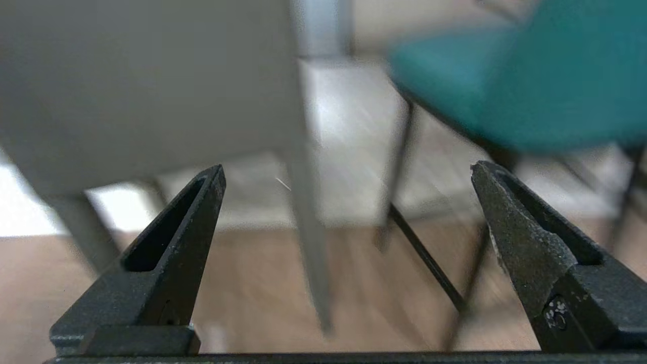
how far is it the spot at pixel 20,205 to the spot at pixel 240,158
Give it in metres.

roughly 1.382 metres

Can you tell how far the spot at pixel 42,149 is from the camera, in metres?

roughly 0.376 metres

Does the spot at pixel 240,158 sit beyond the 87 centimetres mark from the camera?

no

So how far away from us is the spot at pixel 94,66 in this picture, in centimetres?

roughly 34.0 centimetres

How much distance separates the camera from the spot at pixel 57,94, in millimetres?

roughly 346 millimetres

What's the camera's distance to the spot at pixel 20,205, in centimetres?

roughly 127.9 centimetres

